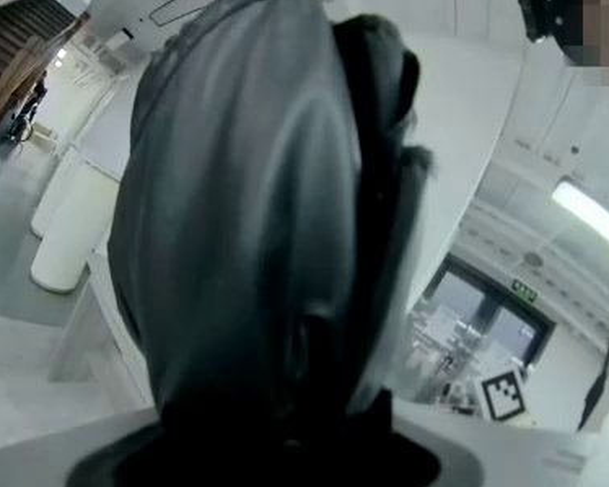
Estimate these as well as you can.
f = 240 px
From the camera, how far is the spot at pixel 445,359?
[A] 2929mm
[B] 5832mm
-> [A]
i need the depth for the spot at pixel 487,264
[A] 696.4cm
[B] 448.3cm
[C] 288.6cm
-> [C]
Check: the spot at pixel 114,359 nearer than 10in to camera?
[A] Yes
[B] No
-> [B]
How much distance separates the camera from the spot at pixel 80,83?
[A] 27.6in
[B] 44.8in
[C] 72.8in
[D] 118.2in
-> [D]
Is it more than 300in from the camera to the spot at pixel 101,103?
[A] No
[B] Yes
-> [A]
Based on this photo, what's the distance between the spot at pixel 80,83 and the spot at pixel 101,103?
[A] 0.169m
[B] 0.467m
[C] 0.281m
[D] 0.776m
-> [D]
